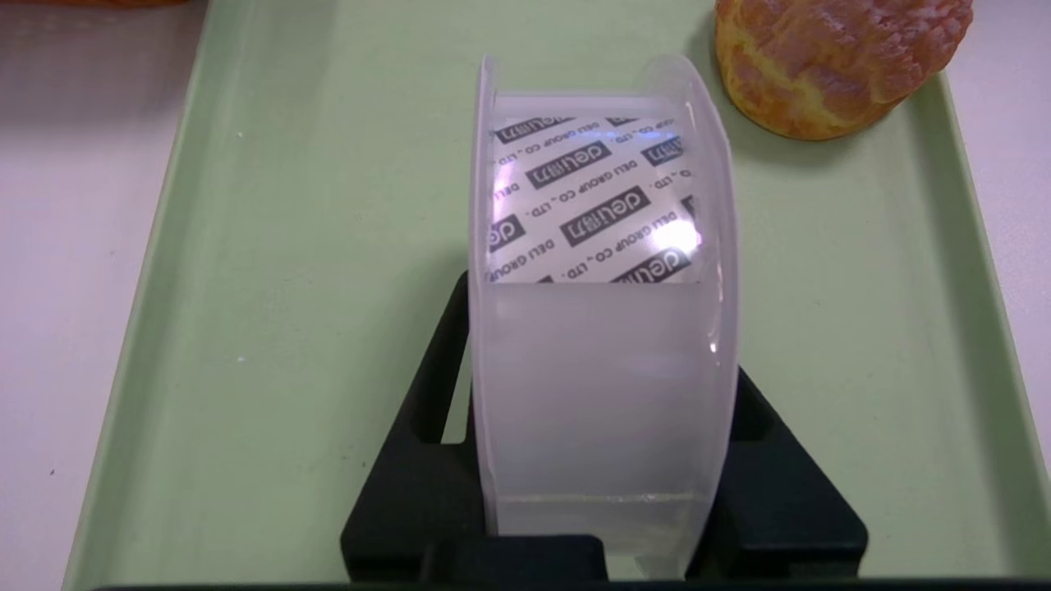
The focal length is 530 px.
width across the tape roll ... 41 mm
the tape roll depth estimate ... 88 mm
